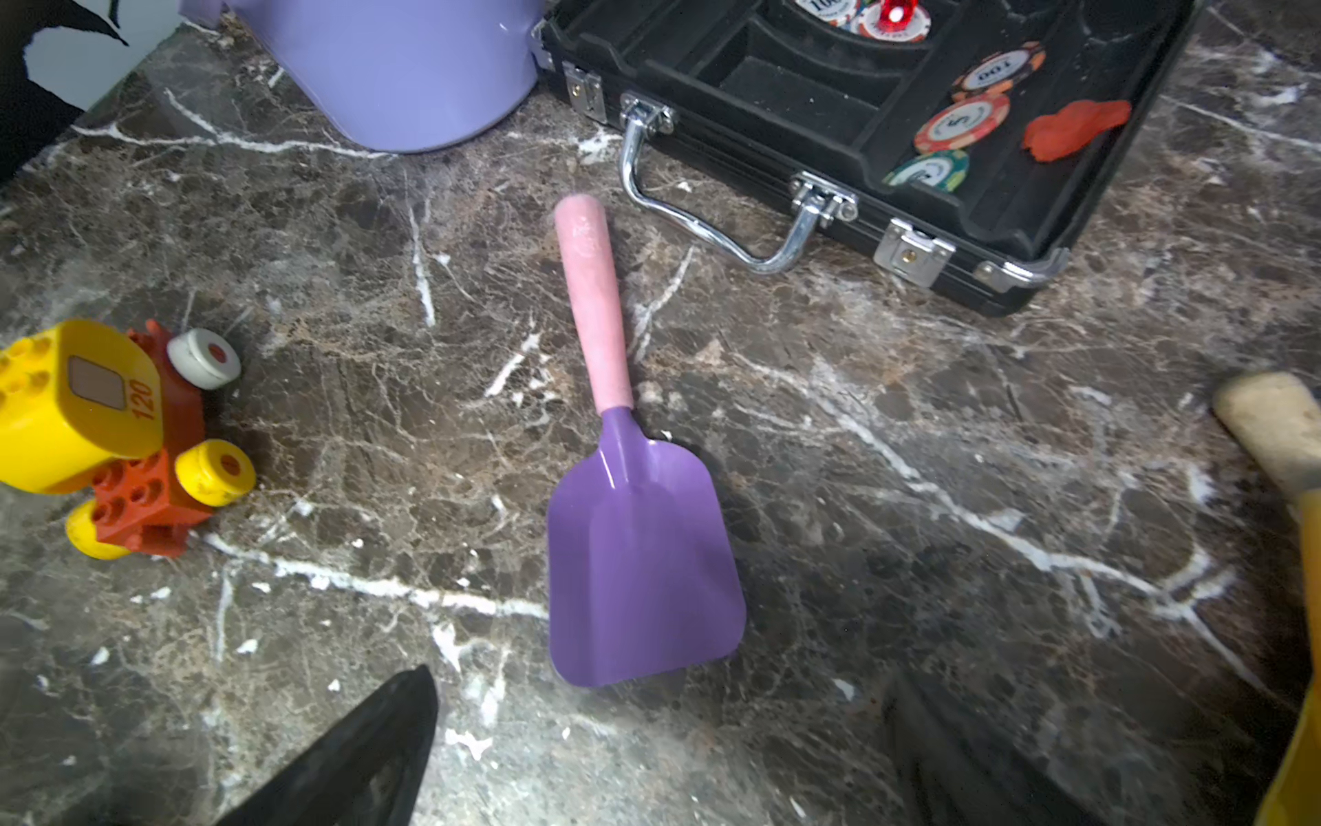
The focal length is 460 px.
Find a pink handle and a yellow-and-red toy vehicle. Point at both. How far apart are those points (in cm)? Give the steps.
Pink handle: pixel (580, 213), depth: about 21.9 cm
Yellow-and-red toy vehicle: pixel (162, 460), depth: about 20.2 cm
Difference in the image plane: about 21.0 cm
Depth difference = 21.9 - 20.2 = 1.7 cm
Distance = sqrt(difference in the image plane^2 + depth difference^2) = sqrt(21.0^2 + 1.7^2) = 21.1 cm
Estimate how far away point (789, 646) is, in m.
0.178
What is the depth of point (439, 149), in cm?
29.5
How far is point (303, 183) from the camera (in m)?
0.298
